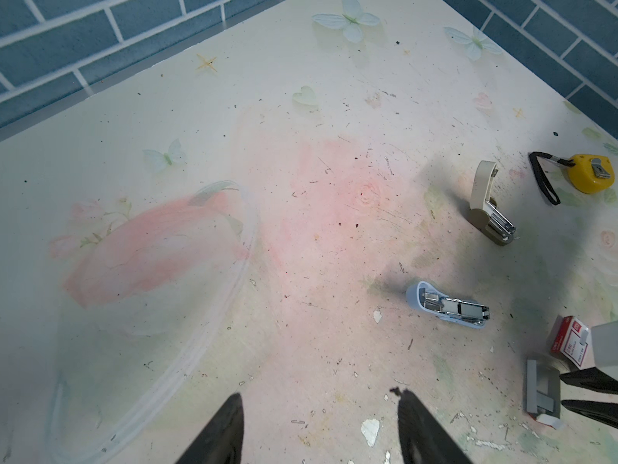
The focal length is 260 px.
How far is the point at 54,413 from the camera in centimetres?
20.9

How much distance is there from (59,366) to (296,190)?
0.874 feet

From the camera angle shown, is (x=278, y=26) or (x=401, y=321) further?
(x=278, y=26)

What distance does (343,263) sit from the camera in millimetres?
291

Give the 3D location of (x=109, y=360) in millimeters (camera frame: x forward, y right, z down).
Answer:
(228, -174, 105)

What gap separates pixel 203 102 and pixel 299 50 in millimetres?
169

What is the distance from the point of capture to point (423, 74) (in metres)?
0.437

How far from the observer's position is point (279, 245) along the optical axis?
29.0 centimetres

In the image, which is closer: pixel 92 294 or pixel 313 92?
pixel 92 294

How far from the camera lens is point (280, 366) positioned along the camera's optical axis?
9.54 inches

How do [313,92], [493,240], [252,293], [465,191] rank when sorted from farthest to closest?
1. [313,92]
2. [465,191]
3. [493,240]
4. [252,293]

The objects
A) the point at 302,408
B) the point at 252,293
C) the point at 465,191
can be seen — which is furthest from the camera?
the point at 465,191

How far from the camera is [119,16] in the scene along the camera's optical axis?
33.9cm

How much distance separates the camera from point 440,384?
0.254 m

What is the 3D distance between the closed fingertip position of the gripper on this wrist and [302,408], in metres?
0.170

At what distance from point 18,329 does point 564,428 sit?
1.776ft

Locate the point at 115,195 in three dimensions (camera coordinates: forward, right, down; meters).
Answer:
(0.288, -0.203, -0.035)

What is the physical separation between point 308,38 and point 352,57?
7.2cm

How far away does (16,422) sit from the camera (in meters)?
0.204

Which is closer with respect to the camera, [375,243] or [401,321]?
[401,321]

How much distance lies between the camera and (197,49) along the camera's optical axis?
1.261ft

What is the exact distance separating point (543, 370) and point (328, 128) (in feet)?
1.220

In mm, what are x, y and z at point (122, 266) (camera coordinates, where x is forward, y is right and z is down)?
(260, -181, 32)

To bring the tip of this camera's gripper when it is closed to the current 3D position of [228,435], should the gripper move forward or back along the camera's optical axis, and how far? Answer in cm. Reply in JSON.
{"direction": "back", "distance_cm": 1.8}

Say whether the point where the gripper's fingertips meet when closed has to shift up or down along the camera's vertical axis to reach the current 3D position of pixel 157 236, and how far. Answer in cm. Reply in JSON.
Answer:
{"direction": "up", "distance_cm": 5.2}

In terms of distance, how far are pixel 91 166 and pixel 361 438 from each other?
0.379 meters

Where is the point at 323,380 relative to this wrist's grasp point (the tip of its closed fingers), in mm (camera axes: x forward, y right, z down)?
(153, 11, 76)
